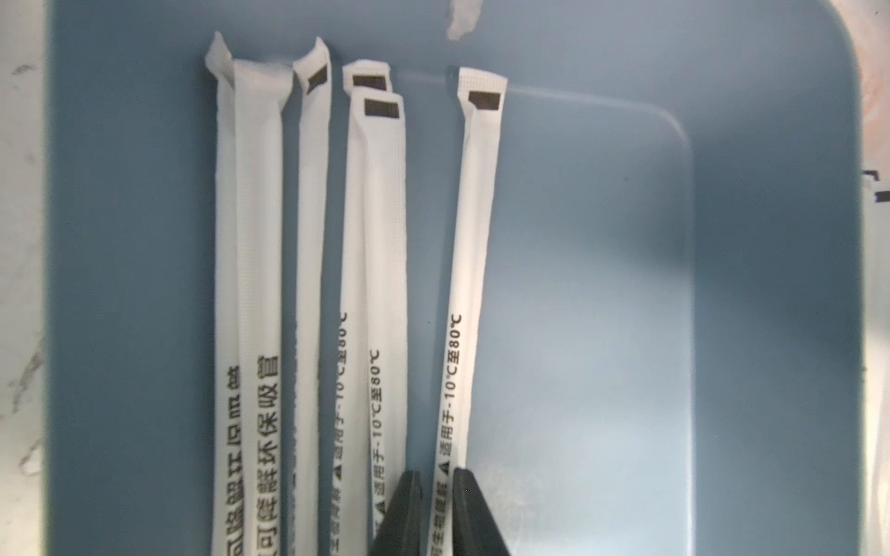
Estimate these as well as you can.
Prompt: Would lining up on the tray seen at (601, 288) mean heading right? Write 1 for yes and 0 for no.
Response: 1

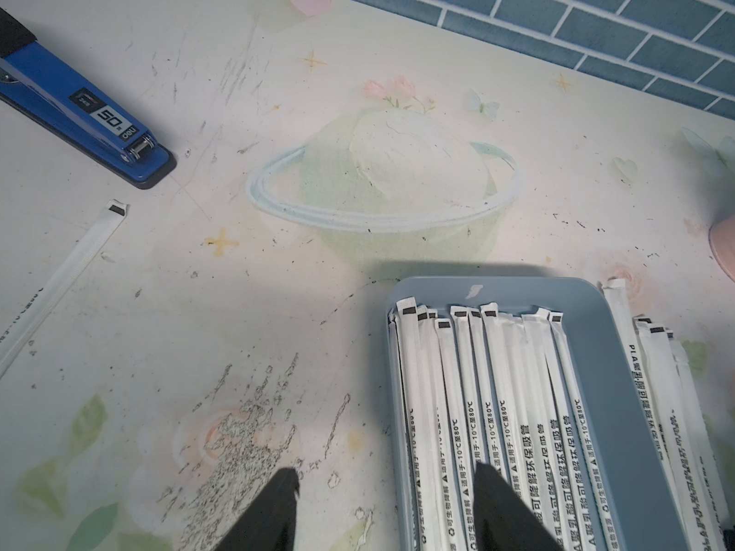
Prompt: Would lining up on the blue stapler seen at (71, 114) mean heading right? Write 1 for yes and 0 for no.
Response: 0

